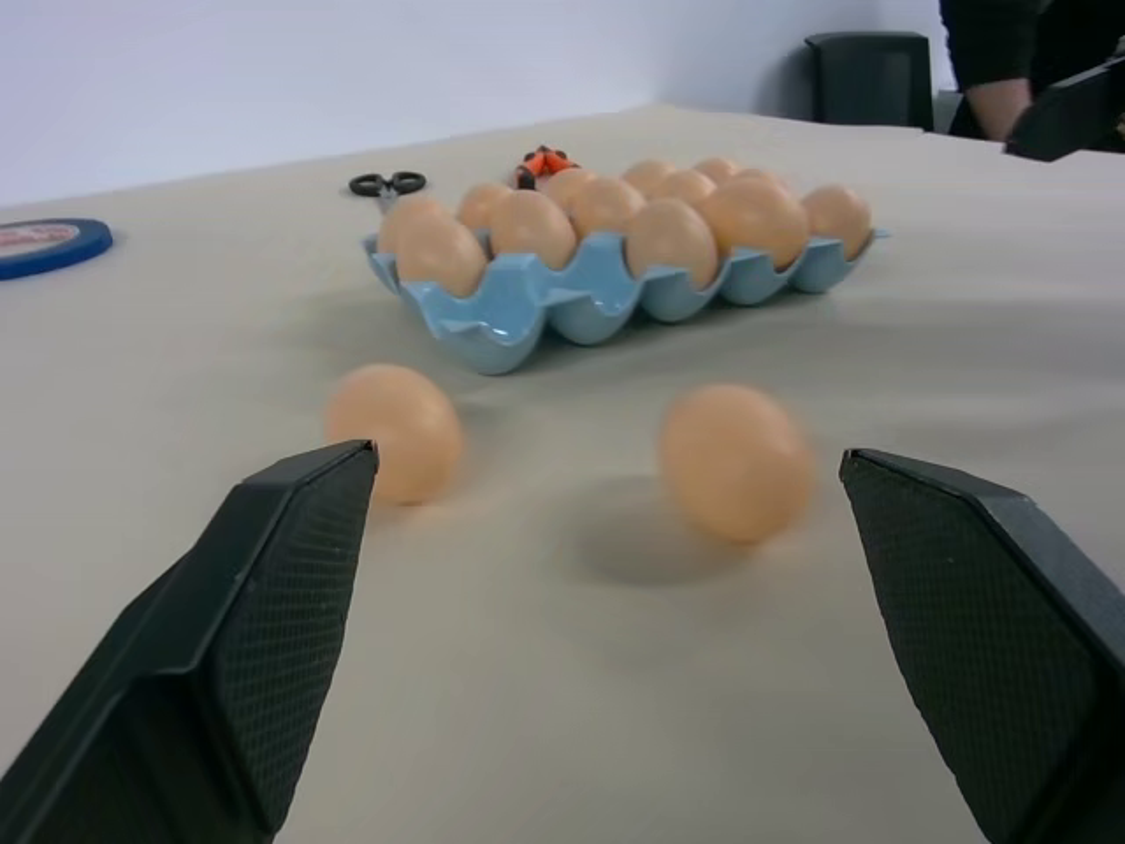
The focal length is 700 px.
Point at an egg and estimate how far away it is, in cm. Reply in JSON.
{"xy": [665, 236], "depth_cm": 30.5}
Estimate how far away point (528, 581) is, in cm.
18.4
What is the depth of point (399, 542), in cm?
20.1
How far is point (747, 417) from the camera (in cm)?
18.5
